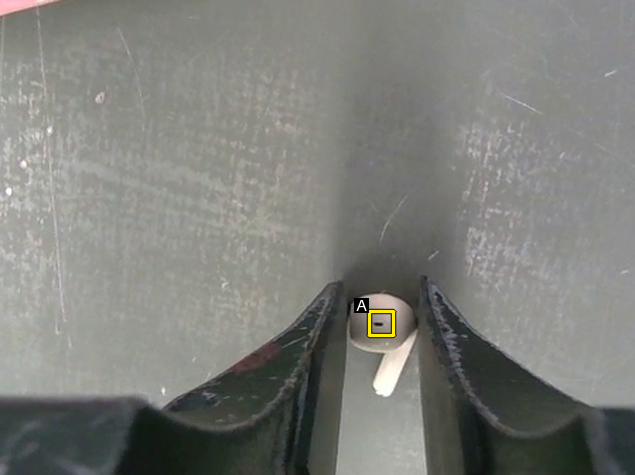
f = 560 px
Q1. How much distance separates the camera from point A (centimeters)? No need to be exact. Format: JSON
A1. {"result_cm": 14}

